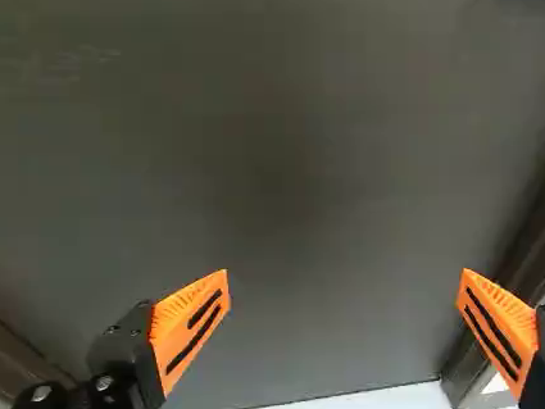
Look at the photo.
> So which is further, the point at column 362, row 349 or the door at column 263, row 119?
point at column 362, row 349
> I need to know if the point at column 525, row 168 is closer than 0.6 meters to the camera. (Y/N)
Y.
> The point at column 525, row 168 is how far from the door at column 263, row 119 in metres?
0.371
